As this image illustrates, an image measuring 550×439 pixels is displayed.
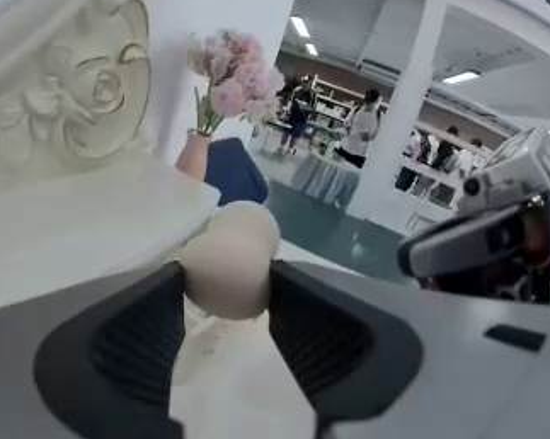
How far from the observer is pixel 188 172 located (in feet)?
1.304

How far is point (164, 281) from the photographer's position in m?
0.084

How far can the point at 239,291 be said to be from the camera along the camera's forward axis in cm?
10.1

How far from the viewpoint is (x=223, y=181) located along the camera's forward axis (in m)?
0.699

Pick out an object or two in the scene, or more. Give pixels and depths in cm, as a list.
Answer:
- beige makeup sponge [230, 252]: 10.2 cm

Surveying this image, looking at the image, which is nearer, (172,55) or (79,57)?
(79,57)

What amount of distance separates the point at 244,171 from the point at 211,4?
53.2 centimetres

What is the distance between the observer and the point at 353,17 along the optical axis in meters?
3.152

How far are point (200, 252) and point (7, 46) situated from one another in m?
0.183

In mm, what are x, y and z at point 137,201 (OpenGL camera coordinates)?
(-139, 13, -240)

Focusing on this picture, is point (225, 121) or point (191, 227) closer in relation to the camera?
point (191, 227)

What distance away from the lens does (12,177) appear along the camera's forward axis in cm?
15.0

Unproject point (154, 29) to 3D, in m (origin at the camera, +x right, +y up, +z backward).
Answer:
(-0.150, 0.239, -0.243)

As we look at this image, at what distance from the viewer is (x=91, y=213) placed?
0.642 ft

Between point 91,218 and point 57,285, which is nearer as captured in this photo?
point 57,285

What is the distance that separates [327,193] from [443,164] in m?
1.560

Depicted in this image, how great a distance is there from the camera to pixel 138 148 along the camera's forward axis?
301 millimetres

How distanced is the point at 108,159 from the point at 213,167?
402 millimetres
